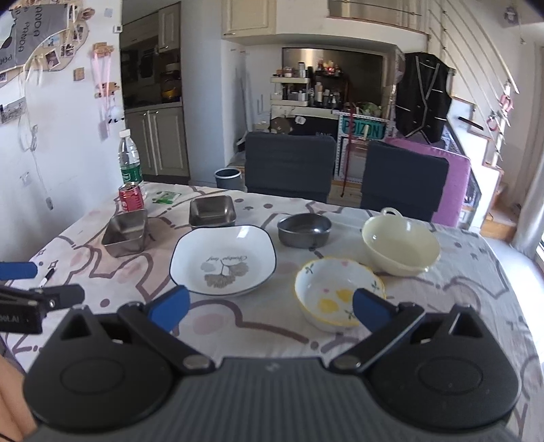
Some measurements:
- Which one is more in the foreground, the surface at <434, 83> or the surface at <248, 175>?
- the surface at <248, 175>
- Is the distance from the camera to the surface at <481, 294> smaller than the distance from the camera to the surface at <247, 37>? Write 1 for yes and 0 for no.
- 1
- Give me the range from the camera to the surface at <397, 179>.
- approximately 100.3 centimetres
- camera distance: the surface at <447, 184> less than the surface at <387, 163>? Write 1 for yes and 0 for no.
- 0
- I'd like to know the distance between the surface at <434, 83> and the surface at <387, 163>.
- approximately 117.4 centimetres
